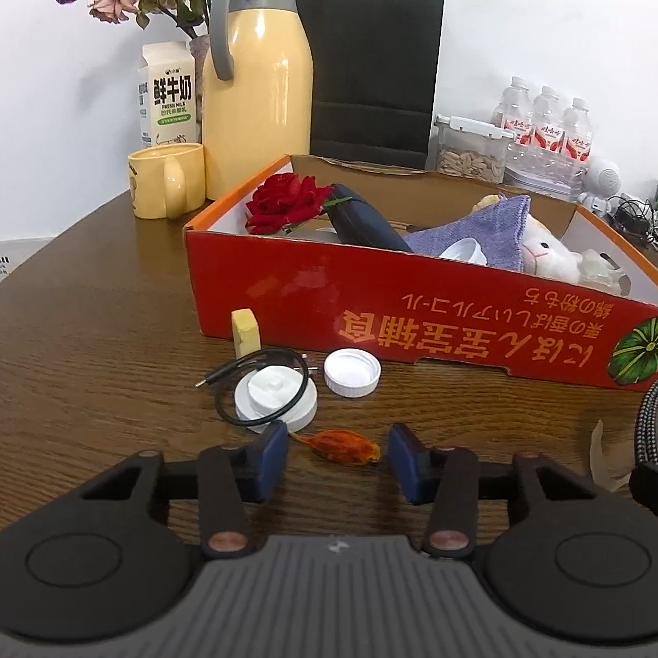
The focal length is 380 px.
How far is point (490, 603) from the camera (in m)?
0.042
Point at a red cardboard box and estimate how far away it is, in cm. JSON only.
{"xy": [312, 295], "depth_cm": 19.6}
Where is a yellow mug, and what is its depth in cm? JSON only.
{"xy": [166, 176], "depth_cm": 33.6}
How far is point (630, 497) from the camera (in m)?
0.144
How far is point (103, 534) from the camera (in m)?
0.053
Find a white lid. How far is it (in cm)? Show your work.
Location: (352, 371)
Edge pixels: (324, 373), (380, 373)
Size in the image = 380 - 324 = 56 px
Physical size ≈ 3.0 cm
Depth = focal length × physical size / size in the image = 380 × 3.0 / 56 = 20.4 cm
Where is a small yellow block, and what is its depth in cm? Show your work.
Location: (245, 325)
Edge pixels: (242, 308), (248, 353)
Size in the image = √((248 - 242)² + (353 - 308)²) = 45 px
Physical size ≈ 2.4 cm
Depth = focal length × physical size / size in the image = 380 × 2.4 / 45 = 20.3 cm
